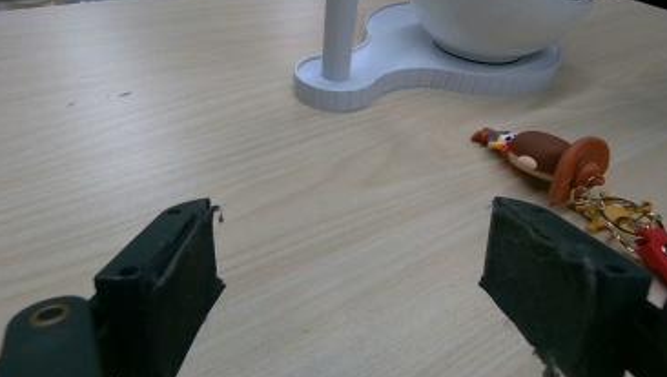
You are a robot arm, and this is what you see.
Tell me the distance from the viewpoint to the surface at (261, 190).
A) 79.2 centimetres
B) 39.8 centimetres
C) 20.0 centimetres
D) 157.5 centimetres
C)

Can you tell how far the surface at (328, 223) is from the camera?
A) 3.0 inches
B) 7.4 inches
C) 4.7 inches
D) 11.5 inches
B)

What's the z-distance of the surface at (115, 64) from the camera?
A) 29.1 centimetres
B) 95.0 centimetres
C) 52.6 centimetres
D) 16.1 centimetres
A)

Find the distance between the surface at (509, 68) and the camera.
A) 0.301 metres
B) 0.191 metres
A)

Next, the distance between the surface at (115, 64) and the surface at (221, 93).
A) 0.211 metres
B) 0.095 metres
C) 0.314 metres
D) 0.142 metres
B)

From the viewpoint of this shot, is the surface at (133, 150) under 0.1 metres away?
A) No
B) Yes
A)

